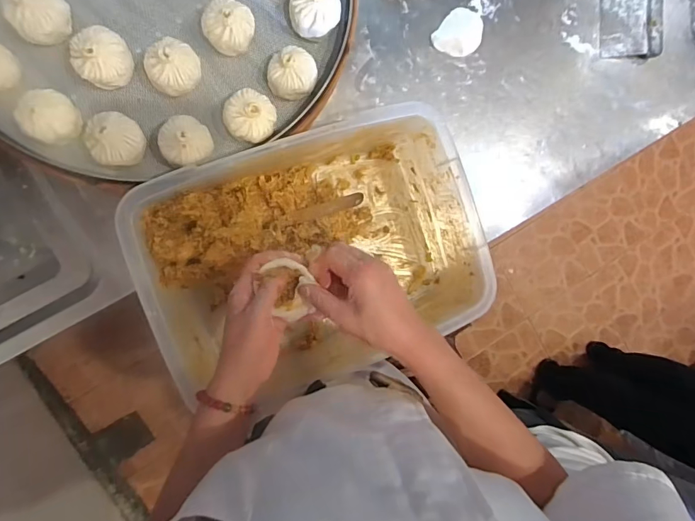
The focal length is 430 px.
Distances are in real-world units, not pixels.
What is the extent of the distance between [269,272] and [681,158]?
188.2 centimetres

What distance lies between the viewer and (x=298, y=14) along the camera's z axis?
0.51 metres

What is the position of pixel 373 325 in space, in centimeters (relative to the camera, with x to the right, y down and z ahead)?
(2.5, 6.2, 41.1)

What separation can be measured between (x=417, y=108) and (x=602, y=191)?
1.41 metres

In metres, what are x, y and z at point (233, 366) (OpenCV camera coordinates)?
(-0.111, 0.103, 0.419)

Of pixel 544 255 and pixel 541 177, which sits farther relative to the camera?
pixel 544 255

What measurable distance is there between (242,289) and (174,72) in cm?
26.5

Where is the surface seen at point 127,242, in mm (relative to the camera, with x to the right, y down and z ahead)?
(-239, -20, 467)

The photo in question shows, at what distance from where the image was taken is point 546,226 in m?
1.59

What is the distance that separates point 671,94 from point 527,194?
31.5cm

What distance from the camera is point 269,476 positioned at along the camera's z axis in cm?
30.5

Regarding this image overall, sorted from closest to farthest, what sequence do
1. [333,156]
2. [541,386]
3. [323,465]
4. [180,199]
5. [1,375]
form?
[323,465] → [180,199] → [333,156] → [1,375] → [541,386]

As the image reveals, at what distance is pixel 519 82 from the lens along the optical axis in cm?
68.8

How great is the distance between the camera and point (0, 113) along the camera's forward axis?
1.664ft

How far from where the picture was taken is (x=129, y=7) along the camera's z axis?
1.700ft

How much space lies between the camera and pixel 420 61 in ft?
2.14

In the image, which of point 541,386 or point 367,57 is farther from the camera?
point 541,386

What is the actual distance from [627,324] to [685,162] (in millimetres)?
670

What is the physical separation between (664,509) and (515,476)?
11.3 cm

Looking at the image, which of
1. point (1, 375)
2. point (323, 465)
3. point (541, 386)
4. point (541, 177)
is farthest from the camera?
point (541, 386)

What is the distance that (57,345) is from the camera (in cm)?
130.1

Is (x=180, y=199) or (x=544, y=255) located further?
(x=544, y=255)

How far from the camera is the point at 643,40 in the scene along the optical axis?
2.361ft
